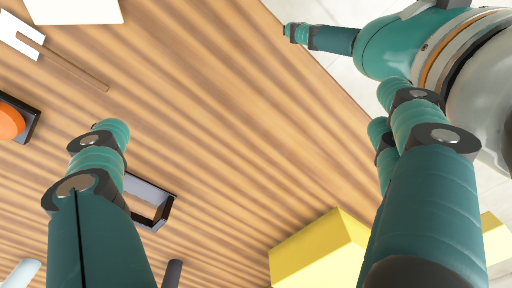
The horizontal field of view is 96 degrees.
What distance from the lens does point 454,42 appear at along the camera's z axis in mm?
113

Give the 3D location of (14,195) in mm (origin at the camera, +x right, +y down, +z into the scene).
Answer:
(-699, 149, 666)

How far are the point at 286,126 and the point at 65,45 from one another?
19.15 inches

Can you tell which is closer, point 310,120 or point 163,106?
point 163,106

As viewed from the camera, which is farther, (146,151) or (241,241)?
(241,241)

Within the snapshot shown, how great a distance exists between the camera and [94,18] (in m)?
0.42

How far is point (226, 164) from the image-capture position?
0.63 metres

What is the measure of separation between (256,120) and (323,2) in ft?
2.82

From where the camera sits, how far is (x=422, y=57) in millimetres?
129

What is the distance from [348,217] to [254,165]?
1.226 feet

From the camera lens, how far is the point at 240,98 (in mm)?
525

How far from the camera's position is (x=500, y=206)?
2.01 m

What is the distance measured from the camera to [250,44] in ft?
1.51

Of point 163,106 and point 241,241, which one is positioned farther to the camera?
point 241,241

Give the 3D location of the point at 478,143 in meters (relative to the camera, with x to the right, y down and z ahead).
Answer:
(0.063, 0.000, 0.065)

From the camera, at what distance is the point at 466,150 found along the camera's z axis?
0.06 metres

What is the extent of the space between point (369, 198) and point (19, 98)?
952 millimetres

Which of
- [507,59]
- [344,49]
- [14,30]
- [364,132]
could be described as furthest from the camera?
[364,132]

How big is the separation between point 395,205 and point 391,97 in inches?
2.70

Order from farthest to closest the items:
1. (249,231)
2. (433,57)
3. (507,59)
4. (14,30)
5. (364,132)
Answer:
(249,231), (364,132), (14,30), (433,57), (507,59)

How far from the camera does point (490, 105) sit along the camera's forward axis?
0.10 metres

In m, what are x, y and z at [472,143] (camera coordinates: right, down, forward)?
(0.062, 0.000, 0.065)

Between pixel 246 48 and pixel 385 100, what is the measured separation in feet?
1.32
